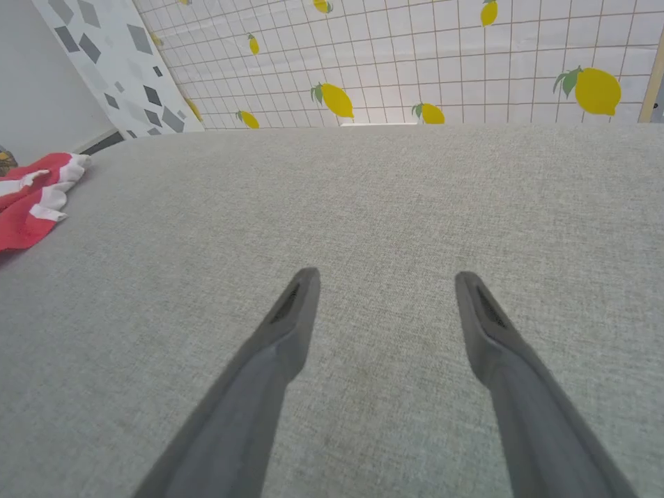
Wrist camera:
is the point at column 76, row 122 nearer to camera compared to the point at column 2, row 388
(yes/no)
no

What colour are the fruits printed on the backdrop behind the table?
yellow

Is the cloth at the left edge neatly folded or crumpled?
crumpled

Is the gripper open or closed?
open

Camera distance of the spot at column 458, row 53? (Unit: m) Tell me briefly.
0.663 m.

